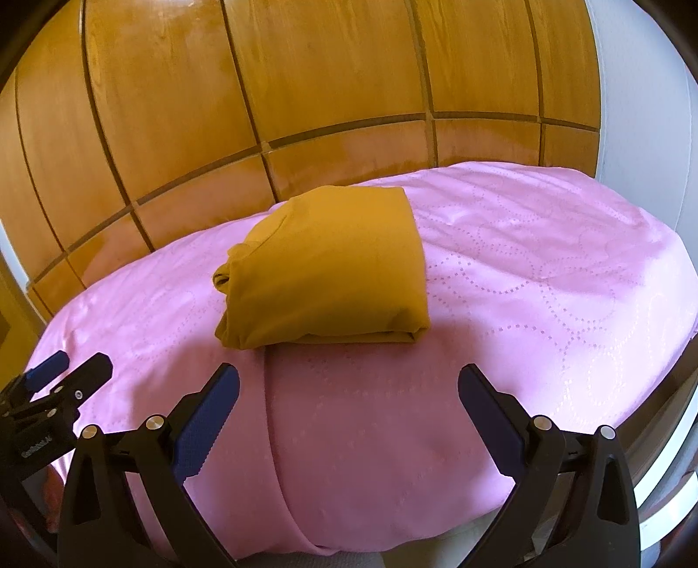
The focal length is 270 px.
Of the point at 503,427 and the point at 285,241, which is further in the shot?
the point at 285,241

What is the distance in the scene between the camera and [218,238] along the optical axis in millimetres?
476

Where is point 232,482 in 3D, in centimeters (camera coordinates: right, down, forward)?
(-8.8, 14.8, 14.8)

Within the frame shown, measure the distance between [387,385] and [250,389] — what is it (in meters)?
0.117

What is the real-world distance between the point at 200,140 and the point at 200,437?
1.990 ft

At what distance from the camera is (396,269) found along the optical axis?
229 mm

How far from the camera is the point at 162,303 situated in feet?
1.154

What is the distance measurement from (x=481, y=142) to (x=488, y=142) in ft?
0.079

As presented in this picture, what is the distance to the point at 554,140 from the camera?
56.7cm

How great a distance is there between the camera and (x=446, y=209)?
41.2cm

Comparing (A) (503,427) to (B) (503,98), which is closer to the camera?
(A) (503,427)

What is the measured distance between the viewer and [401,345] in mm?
222

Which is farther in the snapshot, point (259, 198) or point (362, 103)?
point (259, 198)

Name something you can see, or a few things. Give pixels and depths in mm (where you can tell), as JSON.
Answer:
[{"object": "white wall", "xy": [643, 109]}, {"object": "bedsheet", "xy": [546, 284], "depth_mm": 240}]

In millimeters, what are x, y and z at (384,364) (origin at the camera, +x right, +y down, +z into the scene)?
(29, 65, 211)

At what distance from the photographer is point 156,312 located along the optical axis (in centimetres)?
33.7

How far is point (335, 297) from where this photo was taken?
0.701 ft

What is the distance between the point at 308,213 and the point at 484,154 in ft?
1.822
